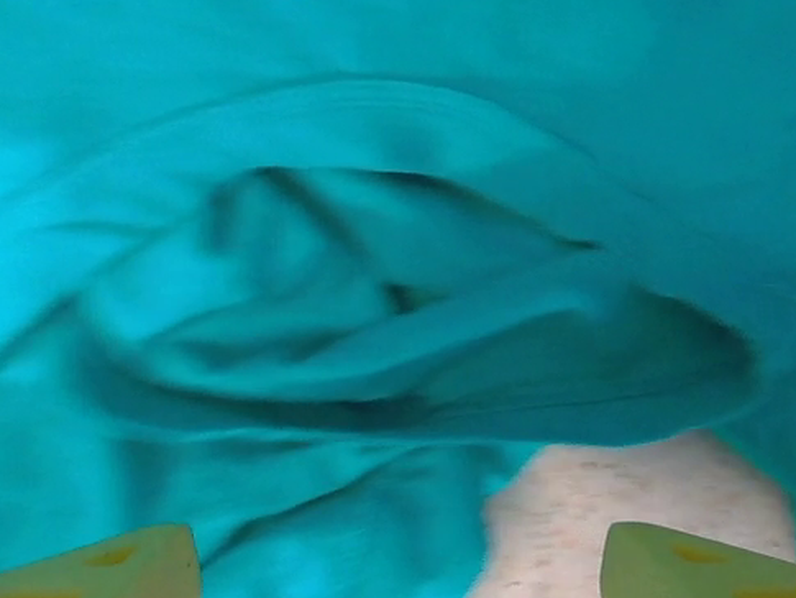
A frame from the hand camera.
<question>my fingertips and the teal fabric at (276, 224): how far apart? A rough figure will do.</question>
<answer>Approx. 114 millimeters</answer>
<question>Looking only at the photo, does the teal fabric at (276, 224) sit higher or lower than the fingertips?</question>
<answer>Higher</answer>
